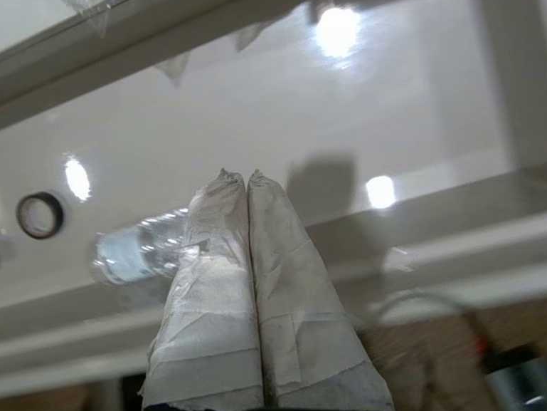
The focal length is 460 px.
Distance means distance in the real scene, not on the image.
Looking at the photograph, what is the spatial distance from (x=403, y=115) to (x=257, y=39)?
0.583 ft

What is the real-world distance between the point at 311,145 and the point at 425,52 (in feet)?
0.478

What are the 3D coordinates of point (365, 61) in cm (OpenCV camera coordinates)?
(9.3, -15.1, 50.2)

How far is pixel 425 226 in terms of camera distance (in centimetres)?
50.2

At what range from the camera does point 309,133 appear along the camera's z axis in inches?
20.67

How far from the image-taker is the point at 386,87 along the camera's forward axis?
505mm

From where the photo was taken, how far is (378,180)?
0.527 m

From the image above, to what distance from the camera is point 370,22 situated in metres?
0.494

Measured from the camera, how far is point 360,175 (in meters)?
0.528

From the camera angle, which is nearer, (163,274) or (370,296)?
(370,296)

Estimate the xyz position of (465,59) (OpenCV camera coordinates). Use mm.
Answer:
(188, -145, 489)

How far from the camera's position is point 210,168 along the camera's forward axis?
0.549 m

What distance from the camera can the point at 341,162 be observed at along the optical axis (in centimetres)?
52.8

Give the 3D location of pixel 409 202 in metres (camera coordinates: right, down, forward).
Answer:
(0.145, -0.003, 0.528)

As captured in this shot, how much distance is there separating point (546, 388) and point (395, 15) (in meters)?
0.873

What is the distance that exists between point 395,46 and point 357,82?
1.96 inches

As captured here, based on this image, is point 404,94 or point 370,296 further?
point 404,94

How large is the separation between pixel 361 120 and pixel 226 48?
170mm

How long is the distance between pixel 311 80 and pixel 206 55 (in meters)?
0.123

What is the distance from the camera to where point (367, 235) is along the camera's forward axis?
1.713 ft
